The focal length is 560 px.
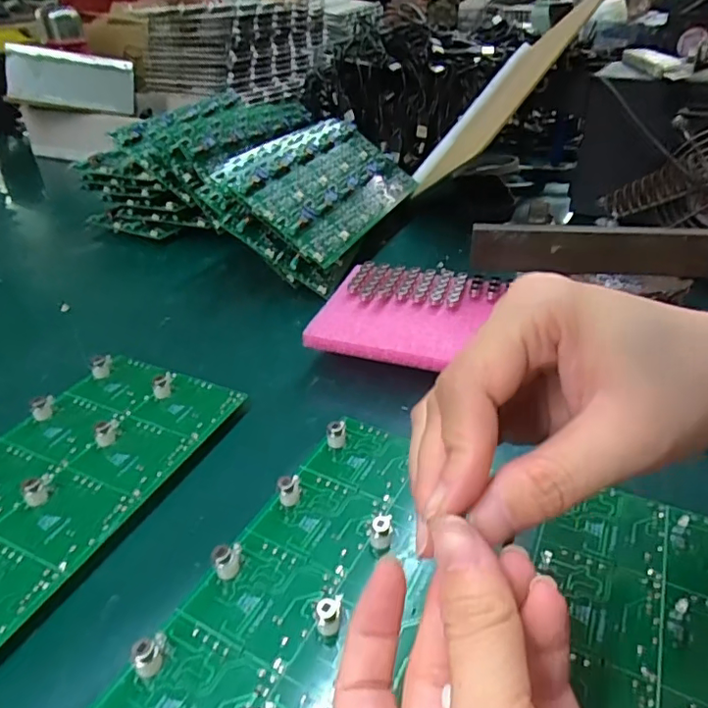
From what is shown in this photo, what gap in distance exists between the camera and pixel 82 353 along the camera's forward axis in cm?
39.7

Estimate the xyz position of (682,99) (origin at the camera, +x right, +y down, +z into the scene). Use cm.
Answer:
(28.3, -21.9, 48.0)

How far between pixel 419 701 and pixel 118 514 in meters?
0.176

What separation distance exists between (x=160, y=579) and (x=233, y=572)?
35mm

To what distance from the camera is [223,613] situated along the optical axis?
0.228 m

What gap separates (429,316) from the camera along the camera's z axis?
0.385 meters

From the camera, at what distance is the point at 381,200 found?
0.554 m

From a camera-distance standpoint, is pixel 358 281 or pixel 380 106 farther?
pixel 380 106

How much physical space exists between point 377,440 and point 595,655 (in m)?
0.144

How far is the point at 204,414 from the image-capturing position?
1.084ft

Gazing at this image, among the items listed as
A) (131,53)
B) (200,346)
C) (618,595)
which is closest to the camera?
(618,595)

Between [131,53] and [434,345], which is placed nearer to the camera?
[434,345]

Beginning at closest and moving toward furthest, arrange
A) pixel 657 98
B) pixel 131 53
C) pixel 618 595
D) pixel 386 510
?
pixel 618 595
pixel 386 510
pixel 657 98
pixel 131 53

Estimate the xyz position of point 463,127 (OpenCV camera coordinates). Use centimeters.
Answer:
(12.1, -25.1, 61.8)

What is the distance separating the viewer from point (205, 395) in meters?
0.347

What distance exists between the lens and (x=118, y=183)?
1.822 ft

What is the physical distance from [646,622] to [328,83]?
2.109 ft

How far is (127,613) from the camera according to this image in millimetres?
234

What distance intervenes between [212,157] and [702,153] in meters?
0.435

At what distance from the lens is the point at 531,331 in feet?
0.558

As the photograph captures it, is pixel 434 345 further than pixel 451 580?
Yes

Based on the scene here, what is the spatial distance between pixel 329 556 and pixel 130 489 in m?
0.110

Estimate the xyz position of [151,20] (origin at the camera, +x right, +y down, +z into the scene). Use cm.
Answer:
(-30.4, -50.1, 83.6)
